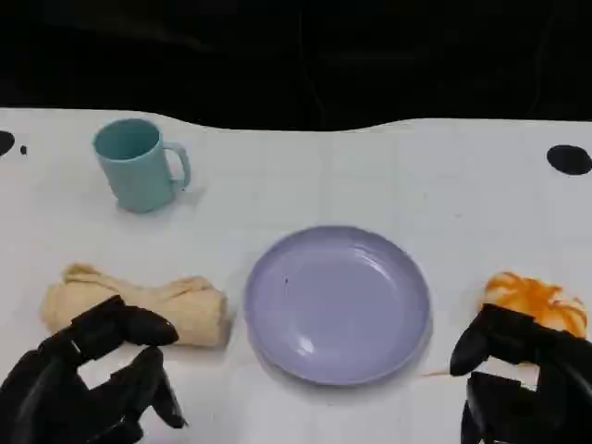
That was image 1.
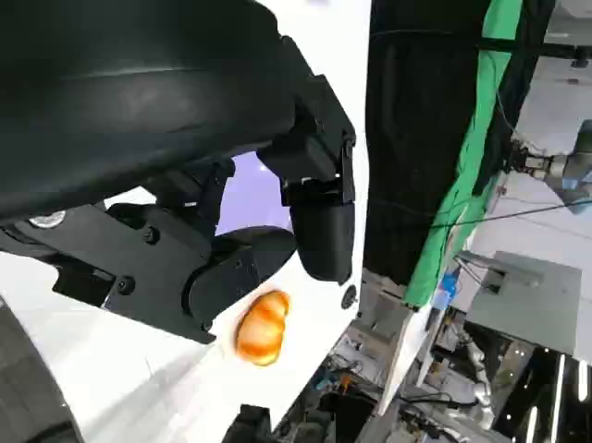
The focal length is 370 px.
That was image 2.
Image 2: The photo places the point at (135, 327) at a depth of 12.8 inches.
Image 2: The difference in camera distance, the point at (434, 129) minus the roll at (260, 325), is 15.3 inches.
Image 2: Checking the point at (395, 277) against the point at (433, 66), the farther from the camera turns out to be the point at (395, 277).
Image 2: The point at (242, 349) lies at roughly 18.1 inches from the camera.
